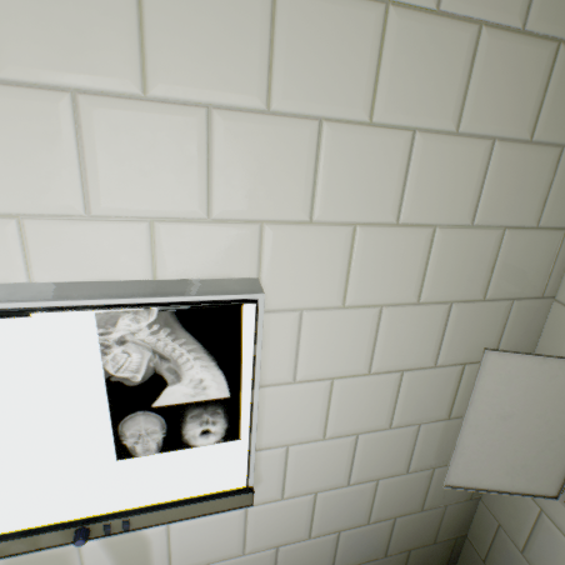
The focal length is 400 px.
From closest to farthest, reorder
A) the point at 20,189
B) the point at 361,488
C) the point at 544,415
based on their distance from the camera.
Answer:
the point at 20,189
the point at 544,415
the point at 361,488

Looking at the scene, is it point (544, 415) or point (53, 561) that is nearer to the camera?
point (544, 415)

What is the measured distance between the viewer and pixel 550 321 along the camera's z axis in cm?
135

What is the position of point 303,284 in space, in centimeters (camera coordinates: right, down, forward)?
(6, 0, 109)

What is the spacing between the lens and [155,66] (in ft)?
2.67

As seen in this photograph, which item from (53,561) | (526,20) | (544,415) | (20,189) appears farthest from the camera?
(53,561)

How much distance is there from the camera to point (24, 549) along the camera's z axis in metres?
1.09

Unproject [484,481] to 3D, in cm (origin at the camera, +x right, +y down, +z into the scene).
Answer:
(63, 62, 119)

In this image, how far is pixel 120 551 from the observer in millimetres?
1332

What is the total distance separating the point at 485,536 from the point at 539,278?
122cm

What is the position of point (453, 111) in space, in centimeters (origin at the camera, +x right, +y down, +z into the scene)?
(44, -44, 98)

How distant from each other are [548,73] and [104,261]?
1.21m

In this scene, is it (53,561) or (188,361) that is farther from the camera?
(53,561)

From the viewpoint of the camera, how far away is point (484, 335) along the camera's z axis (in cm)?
133

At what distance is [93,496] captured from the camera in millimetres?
1089

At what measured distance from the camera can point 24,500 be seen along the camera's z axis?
1.05 meters

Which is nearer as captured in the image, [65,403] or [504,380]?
[65,403]

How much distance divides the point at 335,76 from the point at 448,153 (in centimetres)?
37

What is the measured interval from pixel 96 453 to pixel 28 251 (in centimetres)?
51

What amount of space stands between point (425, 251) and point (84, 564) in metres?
1.42

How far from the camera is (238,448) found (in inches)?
44.8

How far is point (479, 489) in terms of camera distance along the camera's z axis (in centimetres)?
120

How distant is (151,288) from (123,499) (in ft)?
1.97
